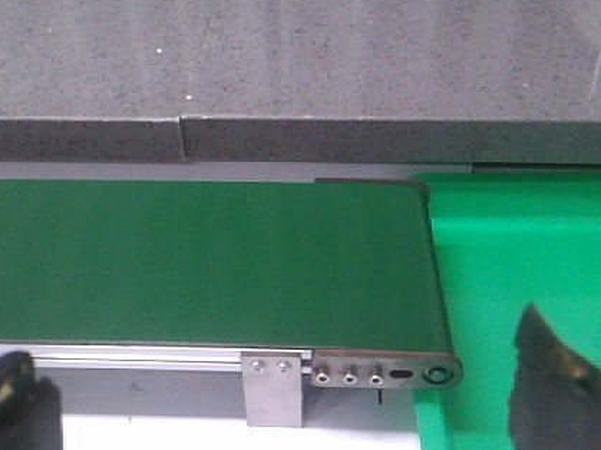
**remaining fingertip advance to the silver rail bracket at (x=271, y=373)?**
~9.3 inches

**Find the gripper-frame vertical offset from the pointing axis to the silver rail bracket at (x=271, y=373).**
down: 6.1 inches

